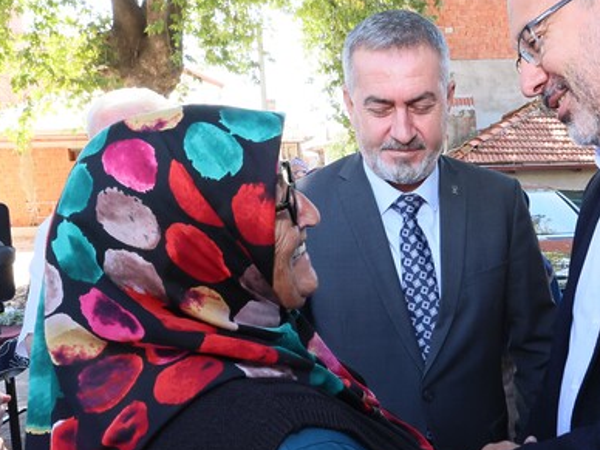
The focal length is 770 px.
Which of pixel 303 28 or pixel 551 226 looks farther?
pixel 303 28

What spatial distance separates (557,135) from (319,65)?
4.72 meters

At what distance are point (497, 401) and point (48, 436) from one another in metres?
1.65

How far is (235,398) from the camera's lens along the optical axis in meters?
1.08

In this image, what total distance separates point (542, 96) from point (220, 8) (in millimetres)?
9938

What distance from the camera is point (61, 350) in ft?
3.85

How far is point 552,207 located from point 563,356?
7.52 m

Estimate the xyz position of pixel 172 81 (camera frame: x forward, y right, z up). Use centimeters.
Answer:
(1086, -157, 186)

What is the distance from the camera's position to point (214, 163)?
1.17m

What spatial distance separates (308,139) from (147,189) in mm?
51442

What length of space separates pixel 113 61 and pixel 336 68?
3419 millimetres

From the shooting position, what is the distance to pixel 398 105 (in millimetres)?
2619

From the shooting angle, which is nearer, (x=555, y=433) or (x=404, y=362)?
(x=555, y=433)

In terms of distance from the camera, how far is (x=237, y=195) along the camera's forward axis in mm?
1164

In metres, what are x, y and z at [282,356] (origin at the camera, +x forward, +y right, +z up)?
(1.19, -0.02, -0.20)

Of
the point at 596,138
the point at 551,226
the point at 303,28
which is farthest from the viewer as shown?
the point at 303,28

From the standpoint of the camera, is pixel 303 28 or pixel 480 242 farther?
pixel 303 28

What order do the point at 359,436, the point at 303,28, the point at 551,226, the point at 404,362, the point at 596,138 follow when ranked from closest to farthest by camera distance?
1. the point at 359,436
2. the point at 596,138
3. the point at 404,362
4. the point at 551,226
5. the point at 303,28

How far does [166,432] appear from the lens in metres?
1.09

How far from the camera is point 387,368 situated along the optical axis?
2.52m

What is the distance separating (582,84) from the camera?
1.44 m

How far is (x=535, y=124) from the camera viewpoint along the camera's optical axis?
602 inches

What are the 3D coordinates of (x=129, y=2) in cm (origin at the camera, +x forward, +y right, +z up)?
(1065, -204, 279)
